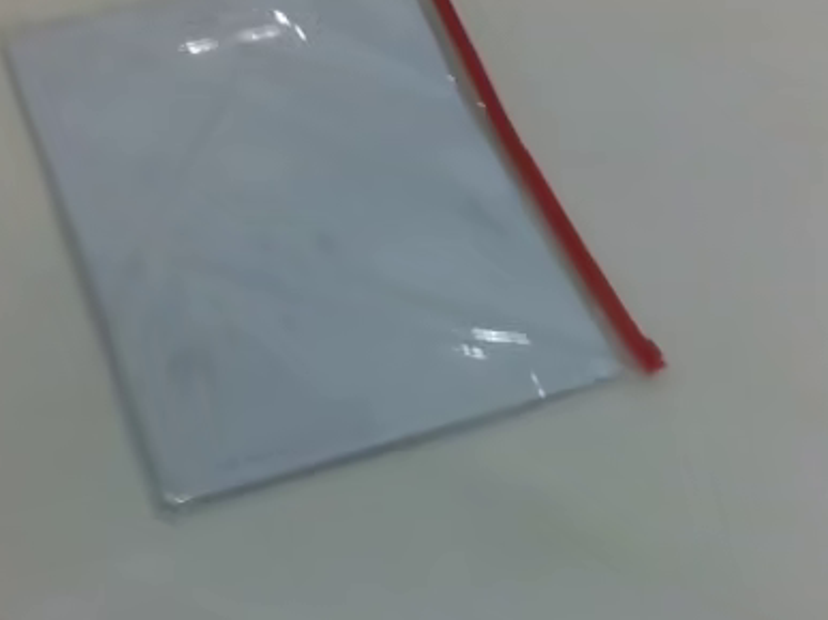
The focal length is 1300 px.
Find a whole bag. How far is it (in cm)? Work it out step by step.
Position in the image: (302, 231)
Opposite edges: (85, 284), (518, 142)
Span in pixels = √((518 - 85)² + (284 - 142)²) = 456 px
True span ≈ 23.1 cm
Distance = focal length · true span / span in pixels = 1300 · 23.1 / 456 = 65.9 cm
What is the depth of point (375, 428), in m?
0.569
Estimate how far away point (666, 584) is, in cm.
53.6
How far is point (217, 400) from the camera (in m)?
0.571
